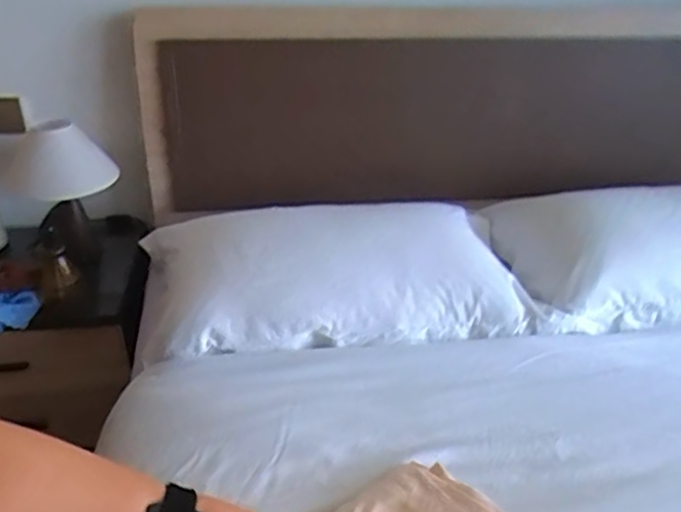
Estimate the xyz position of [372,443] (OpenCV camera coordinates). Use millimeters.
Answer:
(49, 291, 983)

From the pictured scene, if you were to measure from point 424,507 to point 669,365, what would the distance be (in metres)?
0.615

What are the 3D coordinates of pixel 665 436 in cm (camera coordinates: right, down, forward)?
(50.9, 28.4, 99.6)

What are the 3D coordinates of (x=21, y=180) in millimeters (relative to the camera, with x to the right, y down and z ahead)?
(-733, -173, 1461)

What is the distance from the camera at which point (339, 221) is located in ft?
4.524

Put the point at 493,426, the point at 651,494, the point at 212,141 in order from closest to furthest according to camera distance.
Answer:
the point at 651,494 < the point at 493,426 < the point at 212,141

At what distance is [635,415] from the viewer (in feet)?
3.375

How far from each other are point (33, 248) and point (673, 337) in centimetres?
145.3

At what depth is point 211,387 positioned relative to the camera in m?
1.078

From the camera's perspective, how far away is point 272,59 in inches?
52.28

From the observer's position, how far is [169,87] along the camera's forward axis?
1.463 meters

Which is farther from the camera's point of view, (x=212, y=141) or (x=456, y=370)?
(x=212, y=141)

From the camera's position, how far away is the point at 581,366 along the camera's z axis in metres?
1.134

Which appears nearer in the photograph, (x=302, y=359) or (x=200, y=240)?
(x=302, y=359)

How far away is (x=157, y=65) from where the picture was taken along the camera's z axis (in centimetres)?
146.5

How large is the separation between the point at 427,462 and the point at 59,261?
86.0 cm

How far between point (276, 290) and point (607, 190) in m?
0.999

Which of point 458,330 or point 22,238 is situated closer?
point 458,330

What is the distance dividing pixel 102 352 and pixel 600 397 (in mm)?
968

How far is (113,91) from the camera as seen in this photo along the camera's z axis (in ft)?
4.955

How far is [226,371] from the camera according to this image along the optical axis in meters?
1.101

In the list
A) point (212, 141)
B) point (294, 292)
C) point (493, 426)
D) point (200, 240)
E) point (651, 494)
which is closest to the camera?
point (651, 494)

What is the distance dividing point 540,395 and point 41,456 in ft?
2.814
